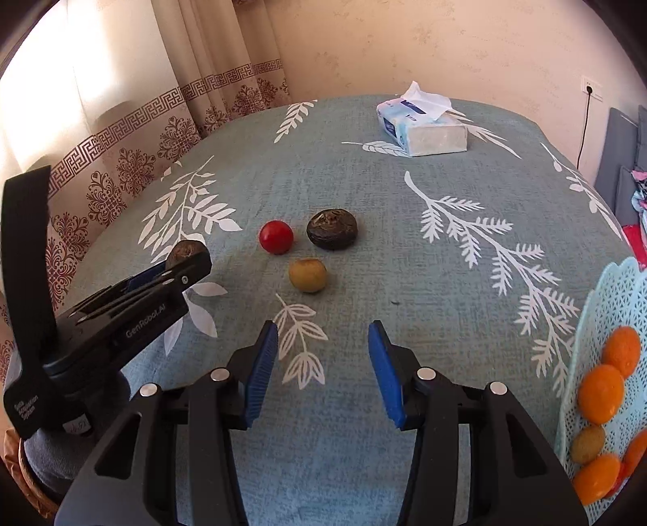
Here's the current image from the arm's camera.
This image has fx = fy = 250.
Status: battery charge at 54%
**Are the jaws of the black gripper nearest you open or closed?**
The jaws are open, with a wide gap between their blue-lined tips.

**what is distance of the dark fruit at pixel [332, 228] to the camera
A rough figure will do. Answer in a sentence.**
It's about 0.20 m away.

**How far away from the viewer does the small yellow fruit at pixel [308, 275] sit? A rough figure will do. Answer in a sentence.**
I'd estimate 0.17 m.

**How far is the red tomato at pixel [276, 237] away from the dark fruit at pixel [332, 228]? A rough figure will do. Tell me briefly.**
Straight line: 0.05 m.

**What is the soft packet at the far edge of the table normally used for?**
It holds tissues, which are used for wiping hands, faces or small spills.

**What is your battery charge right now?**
My battery charge is at 54%.

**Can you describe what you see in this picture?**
Black grippers with blue-lined tips reach over a round table with a grey-green leaf-patterned cloth, where there are a few small round fruits or vegetables, a packet of tissues and a pale blue basket of orange produce, with a patterned curtain behind.

